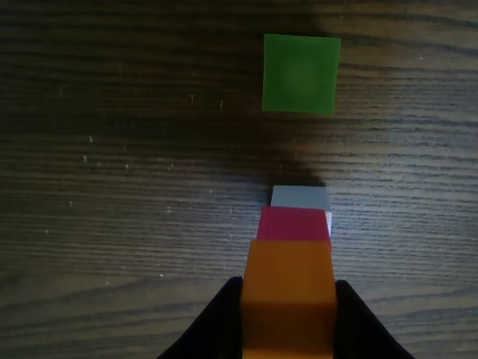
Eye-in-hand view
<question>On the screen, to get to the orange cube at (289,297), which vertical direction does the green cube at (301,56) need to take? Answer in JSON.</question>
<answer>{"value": "down"}</answer>
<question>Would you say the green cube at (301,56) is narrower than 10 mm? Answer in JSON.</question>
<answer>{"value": false}</answer>
